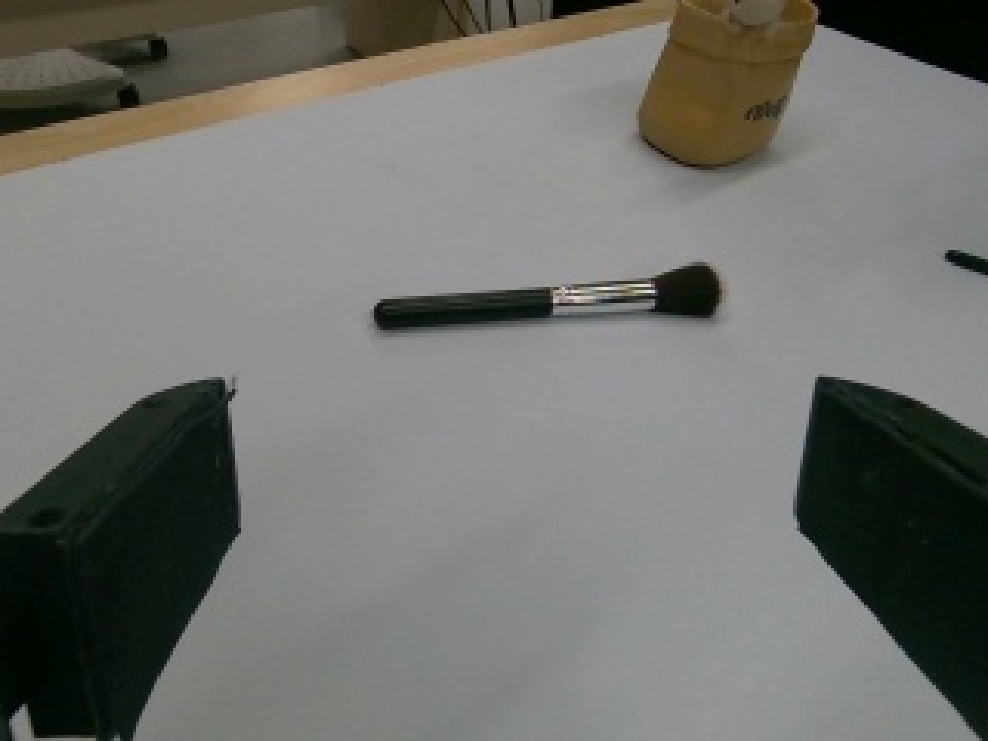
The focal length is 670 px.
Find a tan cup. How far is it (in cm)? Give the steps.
Pixel: (724, 84)
Opposite edges: (662, 52), (787, 97)
Size in the image = √((787 - 662)² + (97 - 52)²) = 133 px
Real size ≈ 7.3 cm
Depth = focal length × real size / size in the image = 670 × 7.3 / 133 = 36.8 cm
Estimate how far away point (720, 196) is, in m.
0.365
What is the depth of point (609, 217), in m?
0.345
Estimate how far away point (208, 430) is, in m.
0.087
